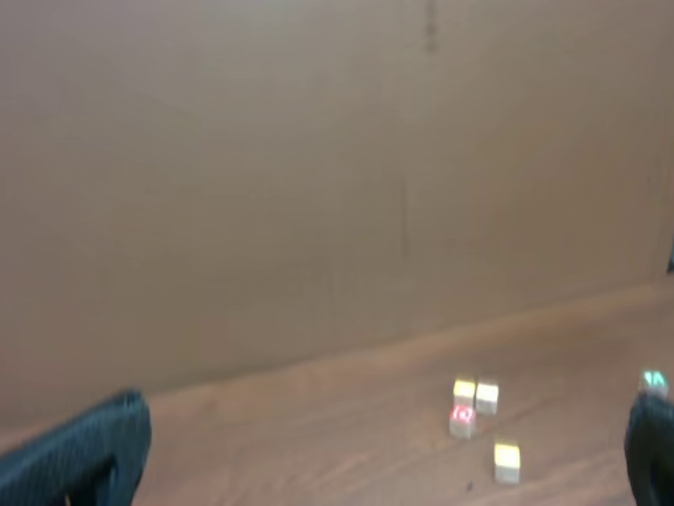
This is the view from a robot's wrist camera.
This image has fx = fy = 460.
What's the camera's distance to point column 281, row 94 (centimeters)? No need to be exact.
Around 68 centimeters
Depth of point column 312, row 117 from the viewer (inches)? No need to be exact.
Around 28 inches
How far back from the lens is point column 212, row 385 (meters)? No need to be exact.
Around 0.80 meters
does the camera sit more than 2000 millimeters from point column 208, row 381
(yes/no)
No
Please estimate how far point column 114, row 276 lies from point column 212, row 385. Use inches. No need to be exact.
Around 10 inches
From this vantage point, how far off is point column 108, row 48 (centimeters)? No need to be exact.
Around 61 centimeters
